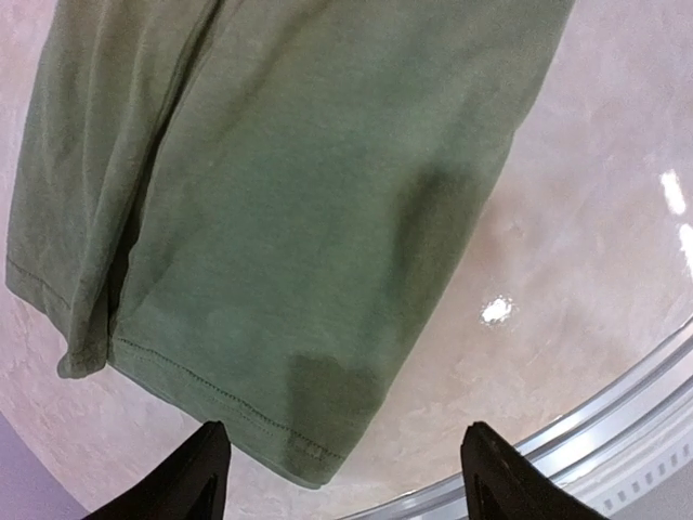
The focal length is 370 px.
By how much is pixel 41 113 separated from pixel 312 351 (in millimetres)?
200

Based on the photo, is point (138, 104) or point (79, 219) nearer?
point (138, 104)

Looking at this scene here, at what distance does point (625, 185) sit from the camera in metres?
0.125

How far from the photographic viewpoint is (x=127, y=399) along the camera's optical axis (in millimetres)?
191

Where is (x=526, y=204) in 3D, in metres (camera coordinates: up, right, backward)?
(0.020, 0.073, -0.134)

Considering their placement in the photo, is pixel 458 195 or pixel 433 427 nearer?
pixel 458 195

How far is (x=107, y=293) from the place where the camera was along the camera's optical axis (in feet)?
0.529

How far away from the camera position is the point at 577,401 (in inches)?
5.98

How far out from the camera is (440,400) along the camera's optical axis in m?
0.161

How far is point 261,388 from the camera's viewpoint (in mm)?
165

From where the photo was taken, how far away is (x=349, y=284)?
0.478ft

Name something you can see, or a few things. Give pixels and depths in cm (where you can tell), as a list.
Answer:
- metal rail (650, 423)
- stitched hem (217, 390): 17.0 cm

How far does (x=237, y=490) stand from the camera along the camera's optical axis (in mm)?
197

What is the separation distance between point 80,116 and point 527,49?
20.6 cm

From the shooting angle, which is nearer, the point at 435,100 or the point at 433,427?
the point at 435,100

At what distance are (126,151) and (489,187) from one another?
15.2 cm

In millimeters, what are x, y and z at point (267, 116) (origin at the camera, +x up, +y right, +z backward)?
(53, -29, -132)

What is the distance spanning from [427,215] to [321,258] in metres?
0.044
